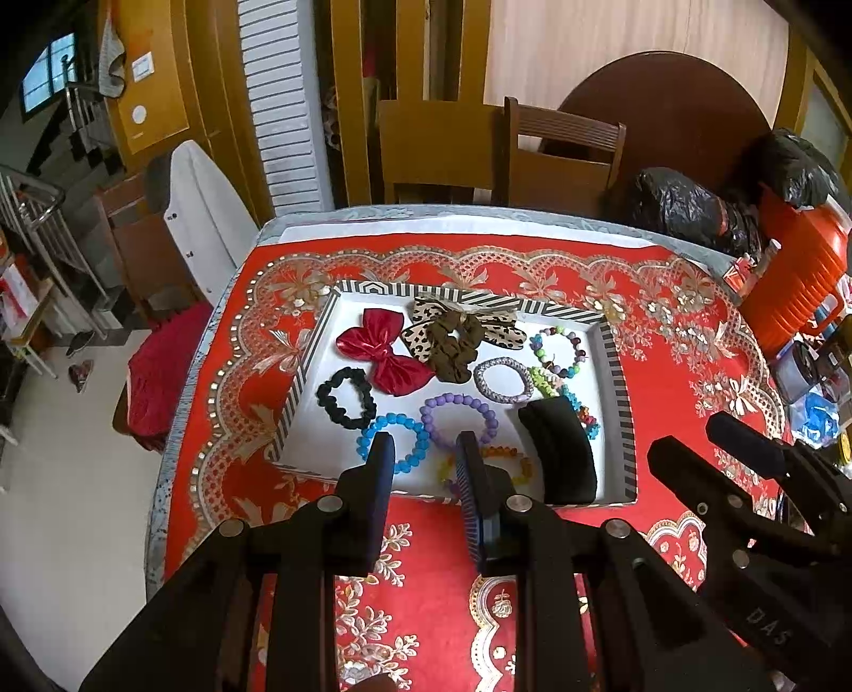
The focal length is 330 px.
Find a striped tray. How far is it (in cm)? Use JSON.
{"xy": [312, 445], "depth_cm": 29.0}
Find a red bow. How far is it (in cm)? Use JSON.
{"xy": [398, 376], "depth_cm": 32.8}
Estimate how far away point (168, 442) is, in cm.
28.0
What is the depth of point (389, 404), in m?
0.321
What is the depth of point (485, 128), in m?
0.743
